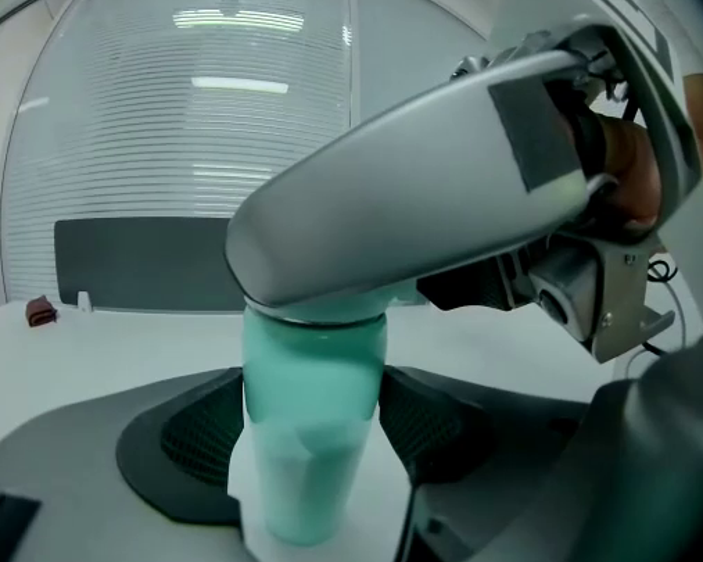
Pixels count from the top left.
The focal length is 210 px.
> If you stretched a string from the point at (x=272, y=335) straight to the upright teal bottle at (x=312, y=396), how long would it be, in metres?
About 0.025m, straight-line.
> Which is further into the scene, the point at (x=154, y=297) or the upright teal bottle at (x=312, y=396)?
Looks like the point at (x=154, y=297).
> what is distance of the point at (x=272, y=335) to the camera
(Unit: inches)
Looks like 2.4in.
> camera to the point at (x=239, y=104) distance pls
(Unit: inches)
I'd say 16.2in.
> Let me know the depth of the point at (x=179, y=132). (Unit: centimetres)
36.0cm.
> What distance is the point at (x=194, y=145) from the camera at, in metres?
The camera is 0.388m from the point at (x=194, y=145).
